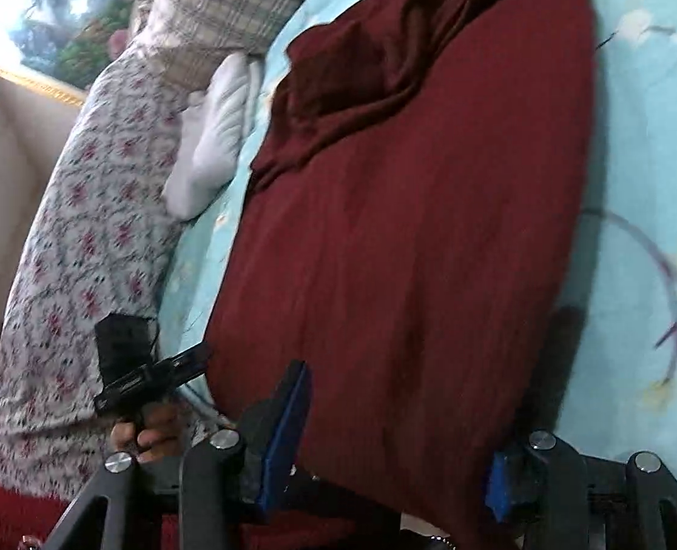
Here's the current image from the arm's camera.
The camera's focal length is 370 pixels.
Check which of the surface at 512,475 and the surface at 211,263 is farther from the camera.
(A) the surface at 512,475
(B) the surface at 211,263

B

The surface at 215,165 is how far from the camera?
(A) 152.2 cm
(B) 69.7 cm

B

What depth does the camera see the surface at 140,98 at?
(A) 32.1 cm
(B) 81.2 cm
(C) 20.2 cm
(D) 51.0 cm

B

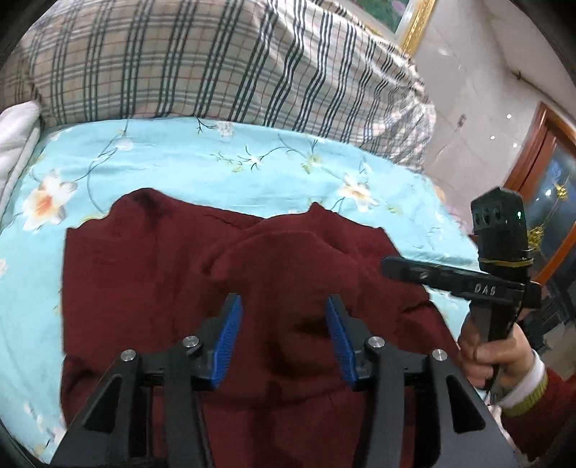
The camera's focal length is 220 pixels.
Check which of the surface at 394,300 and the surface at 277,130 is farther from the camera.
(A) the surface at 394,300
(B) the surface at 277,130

B

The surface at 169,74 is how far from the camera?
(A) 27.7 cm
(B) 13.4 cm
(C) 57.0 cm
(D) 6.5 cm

A

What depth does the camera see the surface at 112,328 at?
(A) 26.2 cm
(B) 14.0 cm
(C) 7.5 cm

B

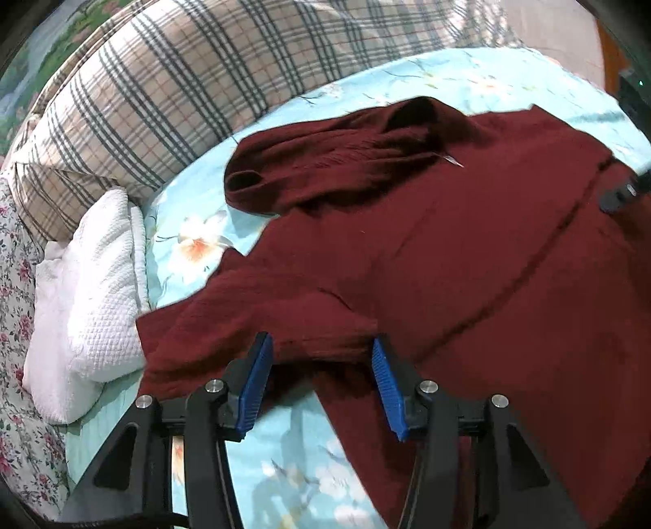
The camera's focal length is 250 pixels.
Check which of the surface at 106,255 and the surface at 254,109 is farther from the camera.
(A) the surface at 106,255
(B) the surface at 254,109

B

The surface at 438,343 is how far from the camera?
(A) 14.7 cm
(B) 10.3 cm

A

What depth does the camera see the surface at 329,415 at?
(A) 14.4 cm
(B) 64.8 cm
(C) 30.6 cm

A

